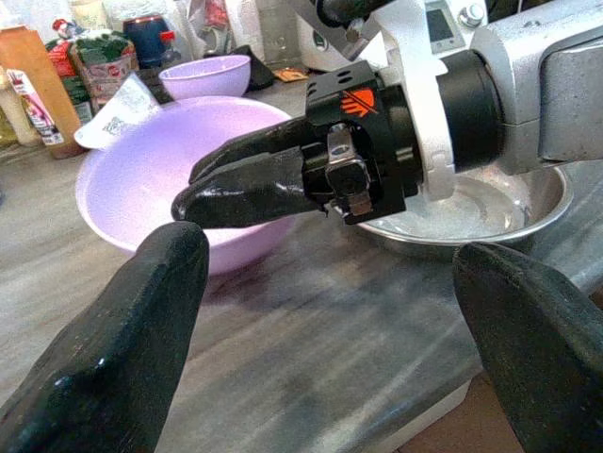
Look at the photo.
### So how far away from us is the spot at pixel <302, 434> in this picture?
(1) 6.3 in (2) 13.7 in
1

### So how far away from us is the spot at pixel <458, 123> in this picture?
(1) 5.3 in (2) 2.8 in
1

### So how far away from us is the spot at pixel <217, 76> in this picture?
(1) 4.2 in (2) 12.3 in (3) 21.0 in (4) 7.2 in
3

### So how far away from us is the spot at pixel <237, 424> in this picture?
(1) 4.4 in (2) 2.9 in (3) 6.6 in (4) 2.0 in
3

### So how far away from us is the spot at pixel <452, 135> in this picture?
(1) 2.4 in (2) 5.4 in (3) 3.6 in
2

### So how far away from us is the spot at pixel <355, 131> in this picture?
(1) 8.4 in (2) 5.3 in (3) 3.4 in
2

